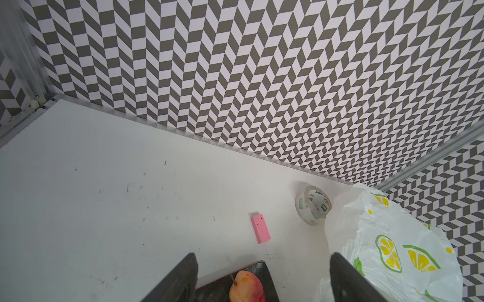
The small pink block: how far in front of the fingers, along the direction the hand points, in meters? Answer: 0.237 m
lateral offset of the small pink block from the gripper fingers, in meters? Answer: 0.010 m to the right
